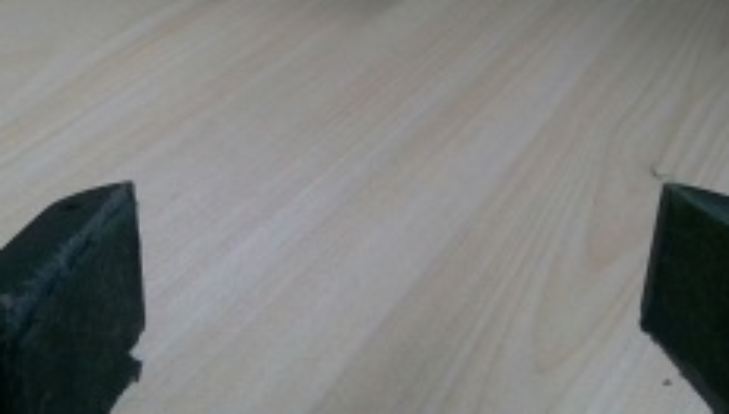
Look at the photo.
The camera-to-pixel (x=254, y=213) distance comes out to 187 millimetres.
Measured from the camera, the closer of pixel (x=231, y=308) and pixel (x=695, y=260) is pixel (x=695, y=260).
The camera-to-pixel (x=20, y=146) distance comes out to 181 millimetres.
